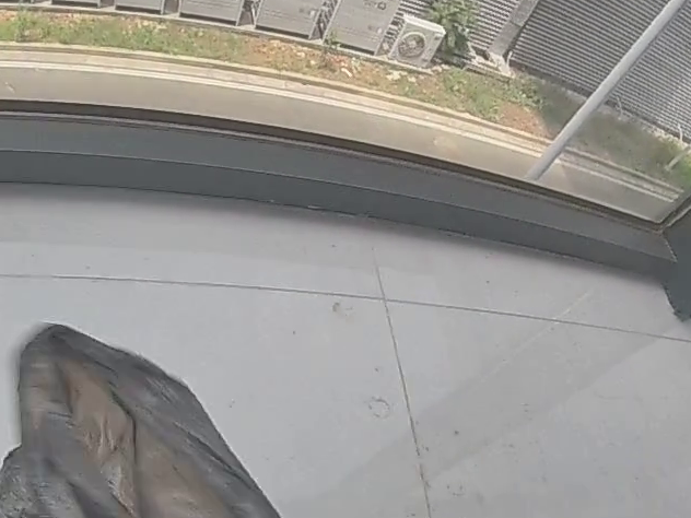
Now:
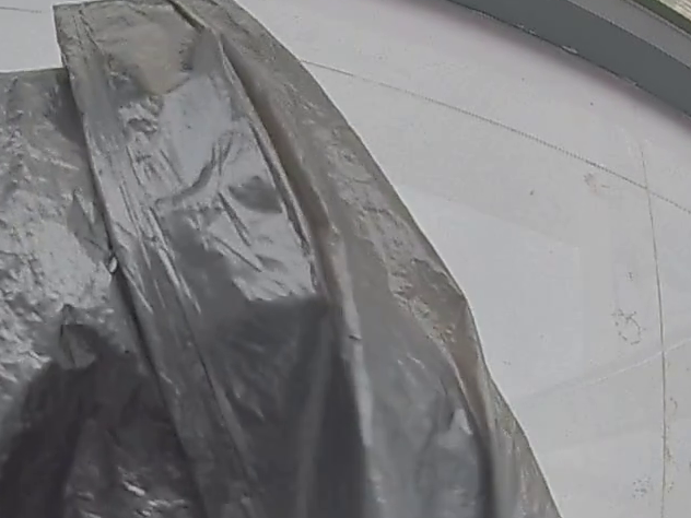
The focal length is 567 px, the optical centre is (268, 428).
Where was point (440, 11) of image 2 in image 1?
[211, 208]
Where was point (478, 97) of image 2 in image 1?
[247, 272]
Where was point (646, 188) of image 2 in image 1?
[384, 299]
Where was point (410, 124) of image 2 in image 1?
[201, 309]
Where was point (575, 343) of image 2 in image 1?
[341, 432]
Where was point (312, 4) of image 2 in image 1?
[119, 230]
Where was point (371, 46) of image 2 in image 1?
[165, 254]
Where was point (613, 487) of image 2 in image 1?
out of view
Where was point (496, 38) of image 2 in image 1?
[256, 217]
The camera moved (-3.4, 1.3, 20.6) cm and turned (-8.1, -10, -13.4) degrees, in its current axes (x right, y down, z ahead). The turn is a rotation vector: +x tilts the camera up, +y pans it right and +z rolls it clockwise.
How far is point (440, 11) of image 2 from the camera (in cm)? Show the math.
Same point in image 1: (211, 208)
Lens distortion: too large to triangulate
Depth by eye ≈ 43.6 cm
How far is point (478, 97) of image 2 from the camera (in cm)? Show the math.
Same point in image 1: (247, 272)
Lens distortion: too large to triangulate
Depth by eye ≈ 42.0 cm
